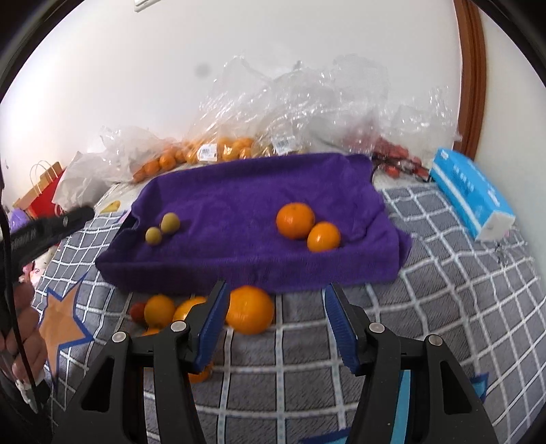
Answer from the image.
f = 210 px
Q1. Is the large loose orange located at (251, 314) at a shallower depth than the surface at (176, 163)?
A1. yes

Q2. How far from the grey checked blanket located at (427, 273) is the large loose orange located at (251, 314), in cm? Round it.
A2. 17

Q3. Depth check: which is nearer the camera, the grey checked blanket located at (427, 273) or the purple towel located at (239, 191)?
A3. grey checked blanket

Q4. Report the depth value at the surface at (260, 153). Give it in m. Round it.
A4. 0.36

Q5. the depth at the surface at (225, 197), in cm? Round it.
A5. 30

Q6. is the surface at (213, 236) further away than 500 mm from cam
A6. no

